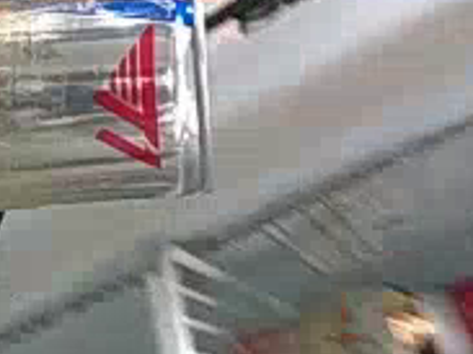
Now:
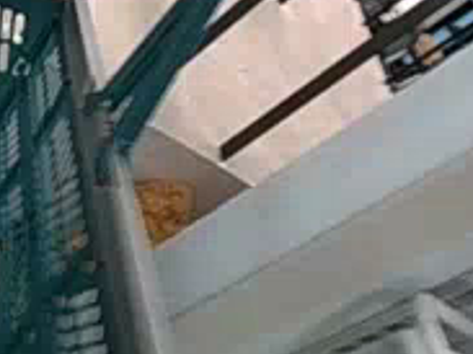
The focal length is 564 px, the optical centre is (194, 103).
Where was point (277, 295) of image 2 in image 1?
[53, 244]
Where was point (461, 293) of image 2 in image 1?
[207, 245]
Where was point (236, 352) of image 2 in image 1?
[22, 291]
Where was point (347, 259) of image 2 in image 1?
[110, 216]
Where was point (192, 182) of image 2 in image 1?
hidden
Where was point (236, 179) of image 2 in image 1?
hidden
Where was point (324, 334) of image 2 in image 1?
[98, 276]
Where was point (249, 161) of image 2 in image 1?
hidden
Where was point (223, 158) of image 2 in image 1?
hidden
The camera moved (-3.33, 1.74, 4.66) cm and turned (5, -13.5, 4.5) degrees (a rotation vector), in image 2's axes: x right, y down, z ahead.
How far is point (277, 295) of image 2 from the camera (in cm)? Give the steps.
Same point in image 1: (53, 244)
Lens distortion: small
With the camera's turn undone = (53, 244) rotated by (-5, 13.5, -4.5) degrees = (200, 298)
Shift in x = 200 - 277 = -77 px
Pixels from centre = 200 - 194 = 6 px
Depth = (focal length * move right - pixels from centre * move ahead) / shift = (564 * (-3.33) - 6 * 4.66) / (-77) = (-1878.12 - 27.96) / (-77) = -1906.08 / (-77) = 24.8 cm
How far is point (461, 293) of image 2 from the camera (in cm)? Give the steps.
Same point in image 1: (207, 245)
Lens distortion: small
With the camera's turn undone = (207, 245) rotated by (-5, 13.5, -4.5) degrees = (360, 298)
Shift in x = 360 - 461 = -101 px
Pixels from centre = 360 - 194 = 166 px
Depth = (focal length * move right - pixels from centre * move ahead) / shift = (564 * (-3.33) - 166 * 4.66) / (-101) = (-1878.12 - 773.56) / (-101) = -2651.68 / (-101) = 26.3 cm
